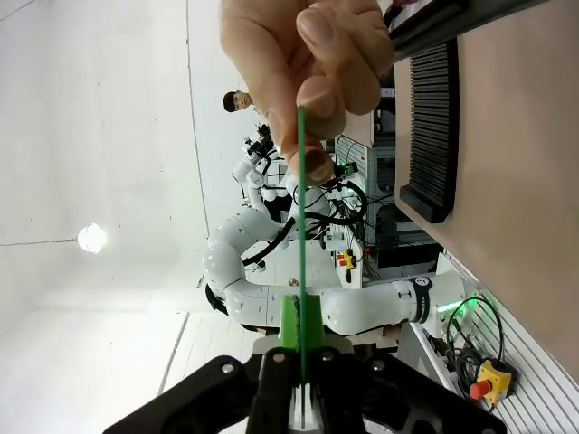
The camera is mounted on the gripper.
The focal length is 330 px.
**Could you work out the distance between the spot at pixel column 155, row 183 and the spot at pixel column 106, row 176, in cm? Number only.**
85.0

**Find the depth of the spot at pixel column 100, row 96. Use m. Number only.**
4.107

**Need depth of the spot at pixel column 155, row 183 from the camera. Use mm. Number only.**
4839

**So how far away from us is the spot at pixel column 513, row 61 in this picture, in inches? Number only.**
13.5

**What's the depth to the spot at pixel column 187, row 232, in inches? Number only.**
207.5

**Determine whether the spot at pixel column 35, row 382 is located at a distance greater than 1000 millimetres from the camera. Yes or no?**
Yes

